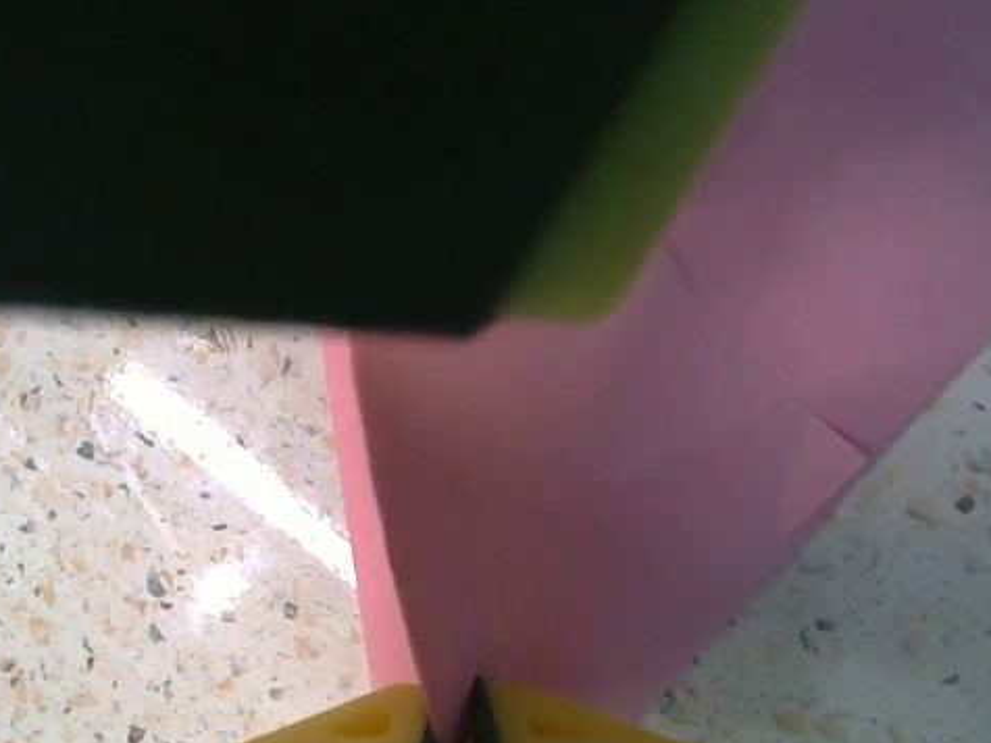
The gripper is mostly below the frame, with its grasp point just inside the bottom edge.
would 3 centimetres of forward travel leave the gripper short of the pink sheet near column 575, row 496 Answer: no
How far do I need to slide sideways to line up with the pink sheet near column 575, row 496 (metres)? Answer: 0.014 metres right
